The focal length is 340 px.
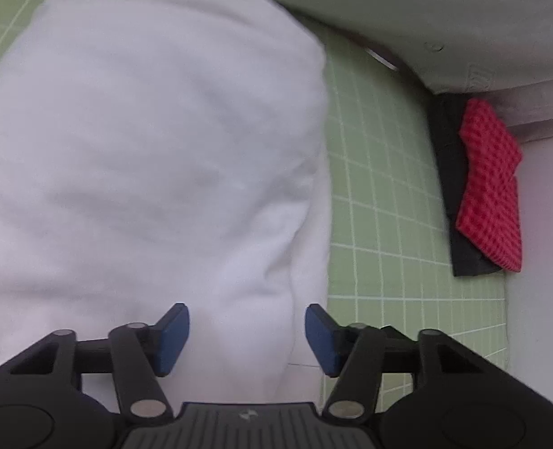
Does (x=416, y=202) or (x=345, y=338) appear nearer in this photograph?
(x=345, y=338)

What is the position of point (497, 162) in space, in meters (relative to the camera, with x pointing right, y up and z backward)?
(0.321, 0.089, -0.400)

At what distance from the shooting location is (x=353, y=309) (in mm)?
283

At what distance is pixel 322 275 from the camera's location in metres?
0.246

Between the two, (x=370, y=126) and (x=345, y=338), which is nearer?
(x=345, y=338)

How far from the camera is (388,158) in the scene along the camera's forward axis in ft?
1.254

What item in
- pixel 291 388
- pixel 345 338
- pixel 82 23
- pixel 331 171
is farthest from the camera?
pixel 331 171

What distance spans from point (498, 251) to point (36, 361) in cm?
51.5

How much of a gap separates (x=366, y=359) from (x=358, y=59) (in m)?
0.446

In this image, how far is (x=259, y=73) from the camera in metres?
0.172

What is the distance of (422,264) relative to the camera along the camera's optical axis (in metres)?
0.366

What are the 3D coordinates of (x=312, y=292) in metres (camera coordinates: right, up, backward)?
(0.026, -0.049, -0.237)

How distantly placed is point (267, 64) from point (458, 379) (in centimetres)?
17.4

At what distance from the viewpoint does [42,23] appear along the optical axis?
13.2 centimetres

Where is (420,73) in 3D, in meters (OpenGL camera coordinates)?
(0.219, 0.225, -0.432)

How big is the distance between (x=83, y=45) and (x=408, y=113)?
444mm

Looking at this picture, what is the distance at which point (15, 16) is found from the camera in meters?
0.175

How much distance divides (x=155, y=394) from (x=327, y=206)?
0.229 meters

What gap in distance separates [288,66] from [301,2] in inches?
7.89

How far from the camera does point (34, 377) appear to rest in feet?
0.187

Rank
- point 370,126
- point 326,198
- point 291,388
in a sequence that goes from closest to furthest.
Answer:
point 291,388 < point 326,198 < point 370,126

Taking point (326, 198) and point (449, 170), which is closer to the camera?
point (326, 198)

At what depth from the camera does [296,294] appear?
0.230 metres
